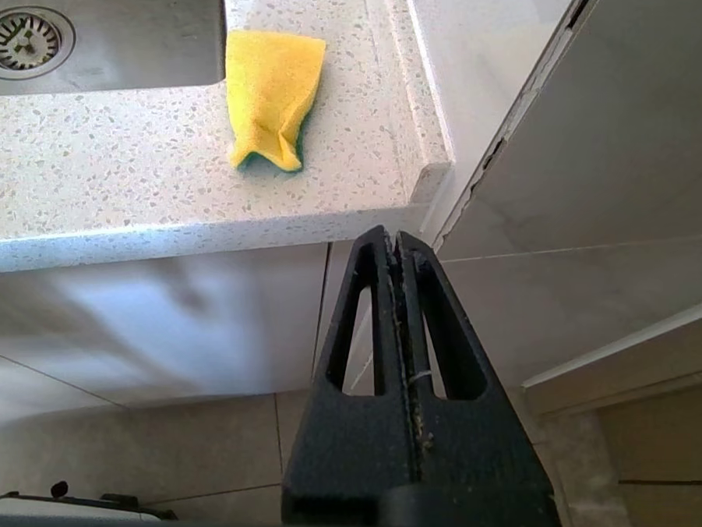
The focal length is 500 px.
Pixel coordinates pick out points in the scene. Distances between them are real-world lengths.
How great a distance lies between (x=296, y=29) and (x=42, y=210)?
0.649ft

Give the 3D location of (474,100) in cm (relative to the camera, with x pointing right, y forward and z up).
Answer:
(6.1, 24.9, 8.1)

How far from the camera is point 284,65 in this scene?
0.982 feet

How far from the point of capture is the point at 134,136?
0.973 ft

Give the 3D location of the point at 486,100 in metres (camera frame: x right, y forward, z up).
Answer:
(0.063, 0.236, 0.077)

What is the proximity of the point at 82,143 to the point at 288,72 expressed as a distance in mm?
129

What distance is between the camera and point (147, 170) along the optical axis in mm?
289

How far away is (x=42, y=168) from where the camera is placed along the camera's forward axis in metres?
0.28

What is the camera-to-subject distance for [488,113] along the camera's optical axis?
0.773ft

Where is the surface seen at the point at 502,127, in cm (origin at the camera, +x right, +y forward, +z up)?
(6.8, 22.5, 6.1)

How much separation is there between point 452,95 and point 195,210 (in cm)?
15.7

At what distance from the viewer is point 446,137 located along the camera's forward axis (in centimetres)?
28.8

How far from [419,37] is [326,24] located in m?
0.07

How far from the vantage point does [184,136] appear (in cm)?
29.9

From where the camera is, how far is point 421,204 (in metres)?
0.31

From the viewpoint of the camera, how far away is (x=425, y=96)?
0.997 ft
